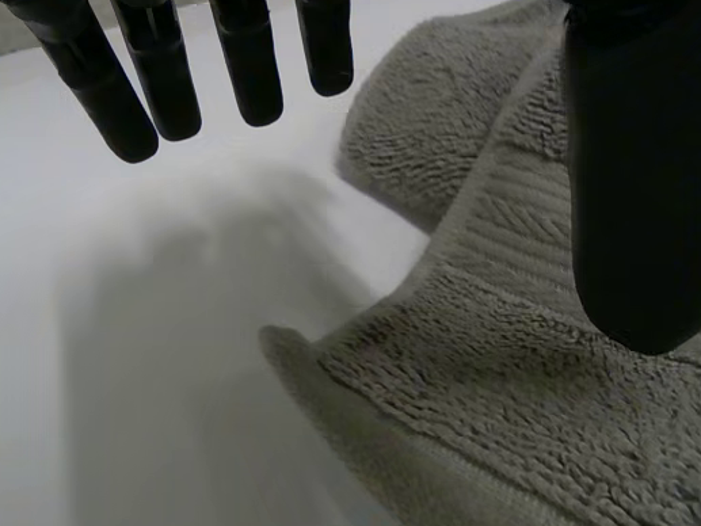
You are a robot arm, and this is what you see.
**Question:** depth of the spot at pixel (237, 140)
Answer in a sentence.
**Answer:** In camera coordinates, the spot at pixel (237, 140) has a depth of 12.4 inches.

**Question:** depth from camera for the spot at pixel (216, 220)
Answer in a sentence.
**Answer:** In camera coordinates, the spot at pixel (216, 220) has a depth of 10.1 inches.

**Question:** Between the spot at pixel (88, 408) and the spot at pixel (216, 220), what's the distance? Answer in a sentence.
**Answer:** The straight-line distance between the spot at pixel (88, 408) and the spot at pixel (216, 220) is 4.2 inches.

**Question:** In this picture, how far from the camera is the spot at pixel (113, 332)? Answer in a sentence.
**Answer:** The spot at pixel (113, 332) is at a depth of 8.2 inches.

**Question:** How far off is the spot at pixel (46, 198) from whoever took this picture? Answer in a sentence.
**Answer:** The depth of the spot at pixel (46, 198) is 11.4 inches.

